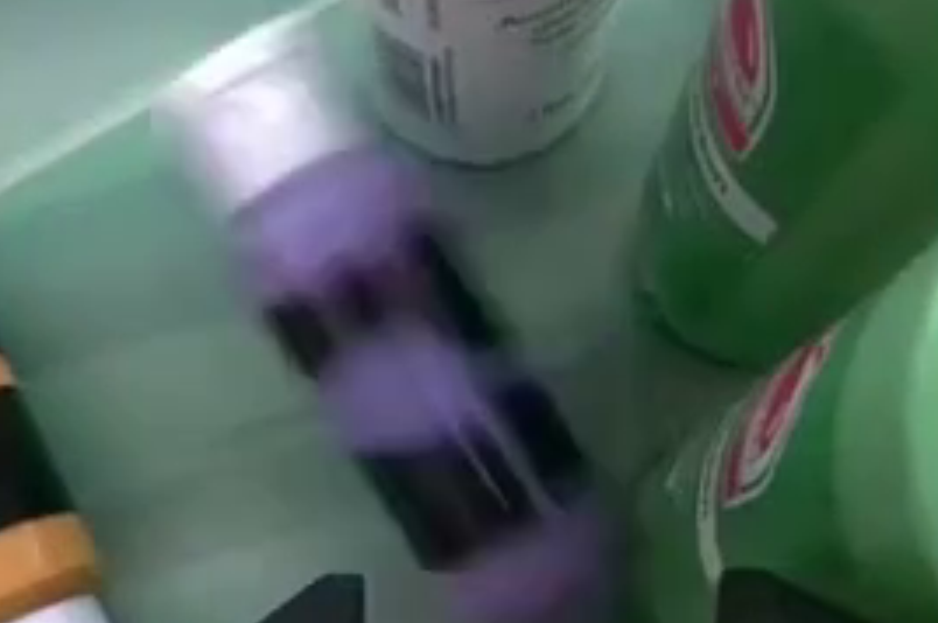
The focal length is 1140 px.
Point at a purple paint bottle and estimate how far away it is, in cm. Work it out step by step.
Location: (386, 330)
Edge pixels: (320, 384), (474, 293)
Size in pixels = √((474 − 320)² + (384 − 293)²) = 179 px
Actual size ≈ 2.8 cm
Depth = focal length × actual size / size in pixels = 1140 × 2.8 / 179 = 17.8 cm
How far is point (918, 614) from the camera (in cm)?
8.1
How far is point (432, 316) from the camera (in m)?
0.178
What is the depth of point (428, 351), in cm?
17.6
